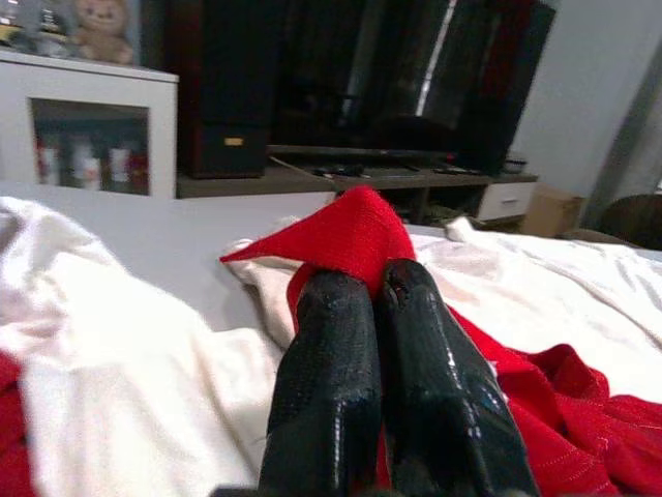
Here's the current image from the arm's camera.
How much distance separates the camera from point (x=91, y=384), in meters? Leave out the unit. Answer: 0.237
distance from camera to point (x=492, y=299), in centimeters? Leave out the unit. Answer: 46.1
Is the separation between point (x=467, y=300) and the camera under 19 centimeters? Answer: No.
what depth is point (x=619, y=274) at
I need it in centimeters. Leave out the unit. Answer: 73.6
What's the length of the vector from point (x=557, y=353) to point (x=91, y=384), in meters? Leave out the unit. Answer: 0.283
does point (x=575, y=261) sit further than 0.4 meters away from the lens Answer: Yes.
